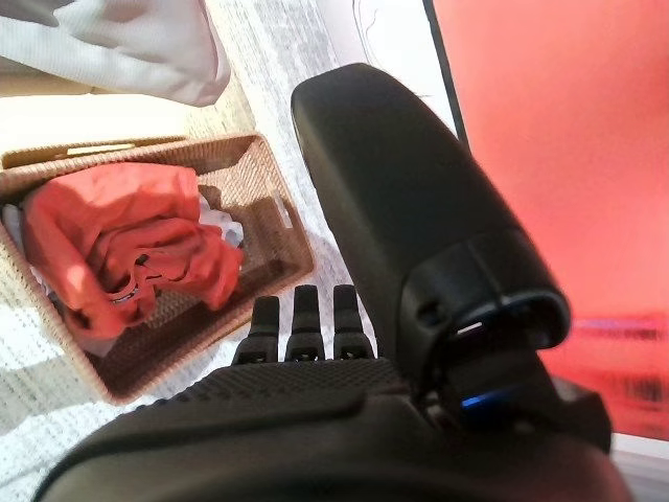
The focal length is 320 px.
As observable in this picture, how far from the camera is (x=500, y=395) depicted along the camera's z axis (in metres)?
0.050

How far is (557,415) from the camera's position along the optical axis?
4.9cm

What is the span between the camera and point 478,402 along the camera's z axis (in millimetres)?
50

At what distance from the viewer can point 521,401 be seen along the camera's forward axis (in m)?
0.049

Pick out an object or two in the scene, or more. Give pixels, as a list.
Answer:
- brown woven wicker basket (277,224)
